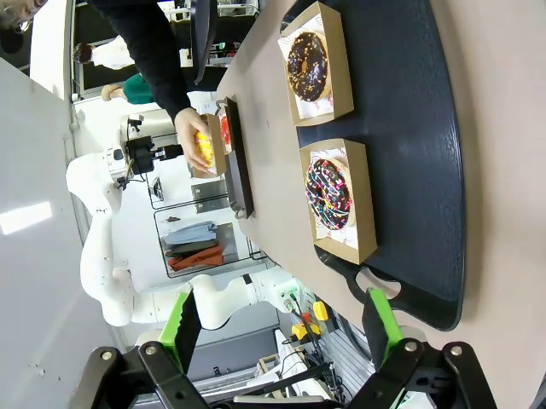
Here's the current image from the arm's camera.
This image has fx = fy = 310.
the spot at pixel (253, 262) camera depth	181.8in
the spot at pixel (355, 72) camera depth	12.5in
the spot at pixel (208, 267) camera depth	175.0in
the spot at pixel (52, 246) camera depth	105.5in
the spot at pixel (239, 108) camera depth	33.6in
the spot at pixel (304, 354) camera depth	43.8in
